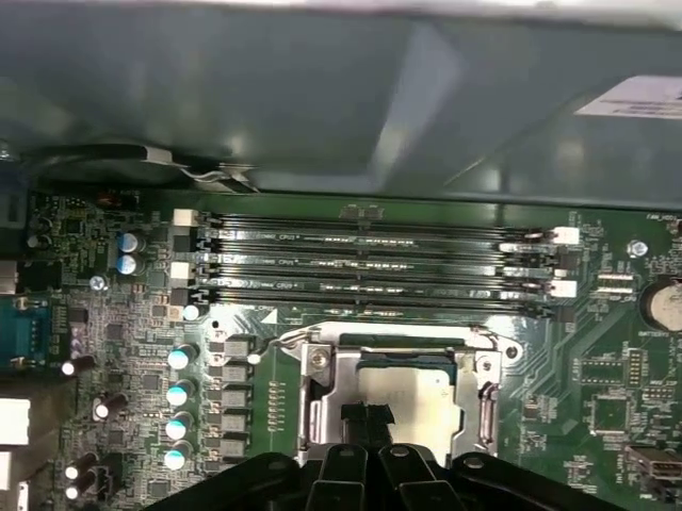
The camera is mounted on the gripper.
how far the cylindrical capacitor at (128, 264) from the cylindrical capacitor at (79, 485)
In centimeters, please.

9.2 centimetres

